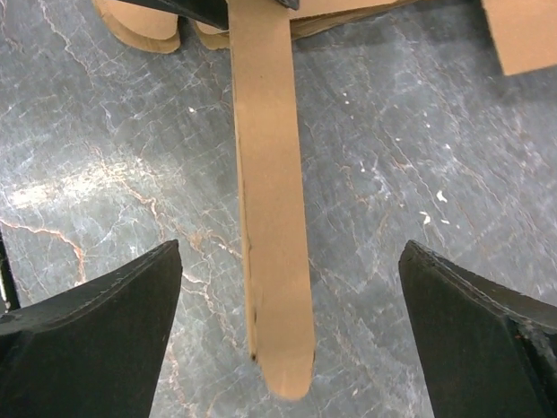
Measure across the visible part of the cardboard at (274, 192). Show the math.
Real span: about 3.0 cm
Edge pixels: (240, 195), (302, 190)
Span in pixels = sqrt((302 - 240)^2 + (195 - 190)^2) = 62 px
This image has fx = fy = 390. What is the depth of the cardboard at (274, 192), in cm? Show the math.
Depth = focal length * real span / span in pixels = 390 * 3.0 / 62 = 18.9 cm
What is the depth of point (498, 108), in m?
0.36
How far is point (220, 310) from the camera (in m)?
0.31
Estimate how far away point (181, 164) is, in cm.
31.2
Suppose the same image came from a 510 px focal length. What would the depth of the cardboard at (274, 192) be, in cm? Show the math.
Depth = focal length * real span / span in pixels = 510 * 3.0 / 62 = 24.7 cm
